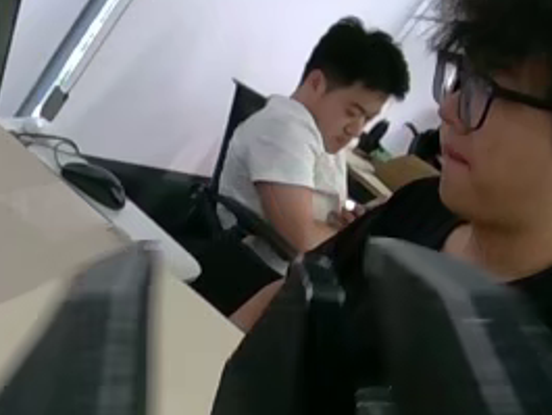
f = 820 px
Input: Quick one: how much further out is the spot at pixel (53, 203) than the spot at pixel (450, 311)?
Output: Around 21.8 inches.
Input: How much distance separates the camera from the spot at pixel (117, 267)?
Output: Around 3.5 inches.
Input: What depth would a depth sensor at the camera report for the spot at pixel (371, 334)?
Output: Around 3.7 inches.
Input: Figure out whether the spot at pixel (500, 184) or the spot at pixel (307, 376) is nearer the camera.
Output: The spot at pixel (307, 376).
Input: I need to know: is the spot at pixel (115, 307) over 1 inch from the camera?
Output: Yes.
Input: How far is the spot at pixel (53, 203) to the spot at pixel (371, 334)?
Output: Around 22.5 inches.
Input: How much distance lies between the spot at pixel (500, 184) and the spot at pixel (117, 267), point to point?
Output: Around 31.7 inches.
